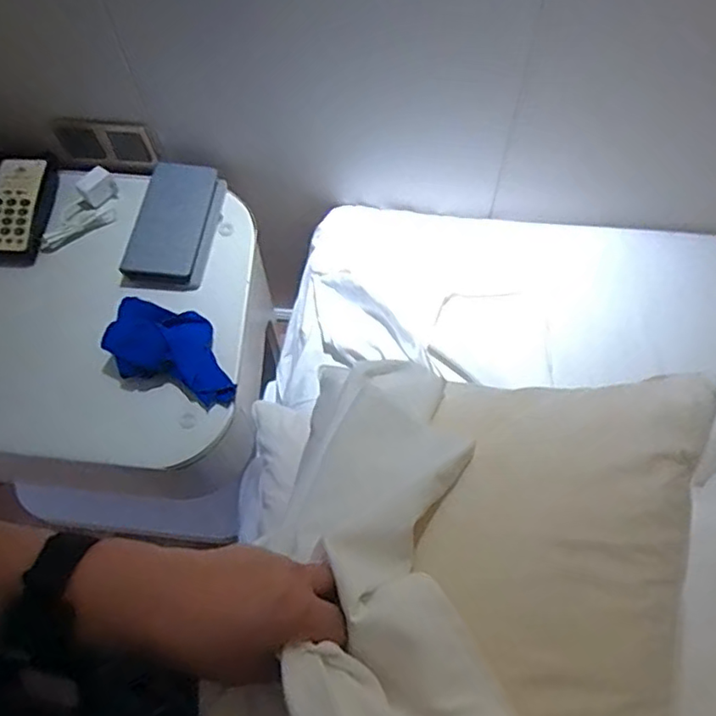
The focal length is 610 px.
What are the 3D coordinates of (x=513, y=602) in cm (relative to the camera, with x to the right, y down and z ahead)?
(11.6, 18.3, 45.2)

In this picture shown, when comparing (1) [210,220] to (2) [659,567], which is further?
(1) [210,220]

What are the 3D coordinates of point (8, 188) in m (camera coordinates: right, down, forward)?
(-0.600, -0.290, 1.039)

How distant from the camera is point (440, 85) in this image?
3.333ft

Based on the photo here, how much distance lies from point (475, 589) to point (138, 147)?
1008 millimetres

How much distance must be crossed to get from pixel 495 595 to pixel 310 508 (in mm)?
157

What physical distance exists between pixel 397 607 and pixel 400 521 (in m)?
0.066

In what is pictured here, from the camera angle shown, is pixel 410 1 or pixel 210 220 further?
pixel 210 220

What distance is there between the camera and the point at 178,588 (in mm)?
354

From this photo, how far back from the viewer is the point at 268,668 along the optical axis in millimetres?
376

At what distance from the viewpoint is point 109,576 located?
13.53 inches

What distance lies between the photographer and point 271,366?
3.823ft

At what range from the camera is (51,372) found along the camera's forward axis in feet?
3.121

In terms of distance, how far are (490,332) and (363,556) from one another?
22.85 inches

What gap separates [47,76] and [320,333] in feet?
2.038

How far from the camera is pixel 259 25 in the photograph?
945 millimetres

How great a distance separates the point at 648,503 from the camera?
19.83 inches

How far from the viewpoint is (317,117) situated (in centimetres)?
115.4

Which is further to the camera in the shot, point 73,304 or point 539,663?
point 73,304

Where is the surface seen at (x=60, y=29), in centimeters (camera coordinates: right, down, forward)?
(-45.4, -50.2, 92.5)

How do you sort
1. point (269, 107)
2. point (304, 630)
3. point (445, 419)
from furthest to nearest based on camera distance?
1. point (269, 107)
2. point (445, 419)
3. point (304, 630)

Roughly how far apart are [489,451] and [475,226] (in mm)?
694

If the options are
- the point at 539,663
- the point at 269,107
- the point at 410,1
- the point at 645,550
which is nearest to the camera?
the point at 539,663
